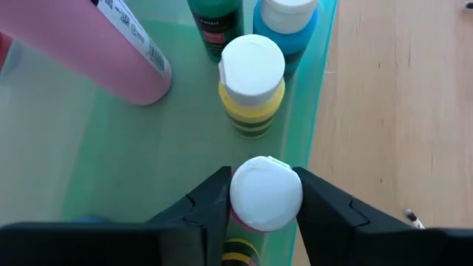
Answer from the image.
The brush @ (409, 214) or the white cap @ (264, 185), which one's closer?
The white cap.

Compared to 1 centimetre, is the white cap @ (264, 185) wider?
Yep.

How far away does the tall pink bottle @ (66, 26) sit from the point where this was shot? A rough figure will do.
10 centimetres.

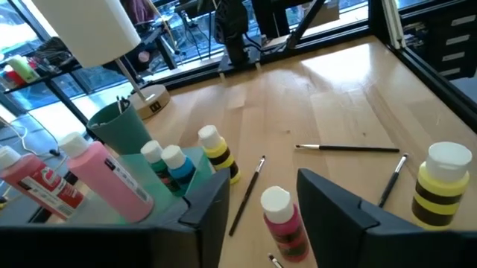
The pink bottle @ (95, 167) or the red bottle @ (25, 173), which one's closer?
The pink bottle.

